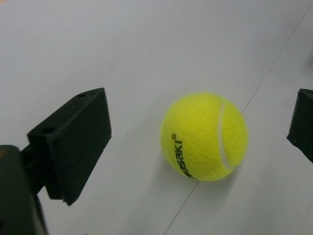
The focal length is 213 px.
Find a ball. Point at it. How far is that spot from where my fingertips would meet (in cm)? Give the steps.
Where the fingertips would meet: pixel (196, 108), depth ≈ 10.8 cm
Ball: pixel (205, 136), depth ≈ 13.3 cm
Ahead = object depth − fingertip depth = 13.3 − 10.8 = 2.5 cm
Right of the fingertips ≈ 0.7 cm
Down from the fingertips ≈ 1.6 cm
Distance = √(ahead² + right² + down²) = √(2.5² + 0.7² + 1.6²) = 3.0 cm
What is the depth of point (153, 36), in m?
0.252
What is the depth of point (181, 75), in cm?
23.1
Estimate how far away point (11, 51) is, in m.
0.217
